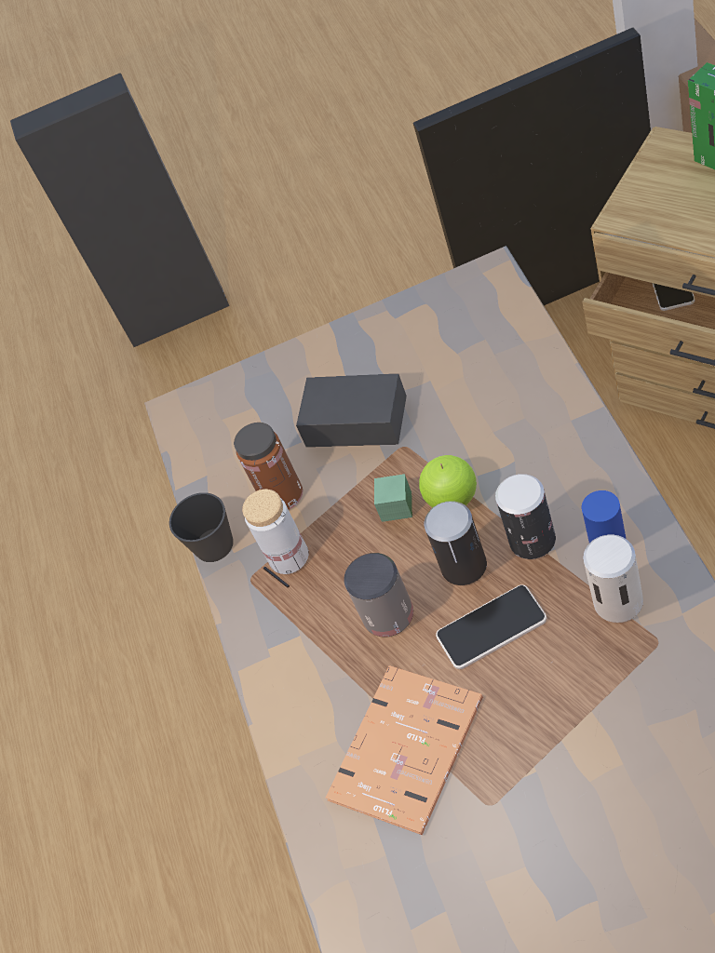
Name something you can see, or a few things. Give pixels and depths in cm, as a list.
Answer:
- cube (393,498): 203.9 cm

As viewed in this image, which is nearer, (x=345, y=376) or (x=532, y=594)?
(x=532, y=594)

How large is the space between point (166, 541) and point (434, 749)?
5.395 feet

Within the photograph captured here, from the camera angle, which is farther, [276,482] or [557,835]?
[276,482]

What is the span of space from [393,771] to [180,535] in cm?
50.1

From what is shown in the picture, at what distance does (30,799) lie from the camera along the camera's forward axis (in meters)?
3.04

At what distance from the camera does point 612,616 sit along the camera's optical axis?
73.51 inches

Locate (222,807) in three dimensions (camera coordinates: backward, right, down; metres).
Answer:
(-2.914, -0.280, 0.685)

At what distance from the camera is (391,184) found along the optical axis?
3.91 meters

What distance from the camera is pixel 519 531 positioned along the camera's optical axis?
1.92 metres

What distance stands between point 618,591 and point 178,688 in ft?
5.00

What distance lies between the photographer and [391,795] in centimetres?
180.8

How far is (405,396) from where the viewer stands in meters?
2.20

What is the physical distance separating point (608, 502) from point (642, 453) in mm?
1315

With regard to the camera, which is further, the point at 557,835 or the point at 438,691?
the point at 438,691

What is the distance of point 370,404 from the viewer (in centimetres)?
214.1

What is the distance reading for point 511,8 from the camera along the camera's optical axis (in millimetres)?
4233

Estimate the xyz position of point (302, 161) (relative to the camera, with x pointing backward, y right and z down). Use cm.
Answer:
(-406.1, -16.0, -90.9)
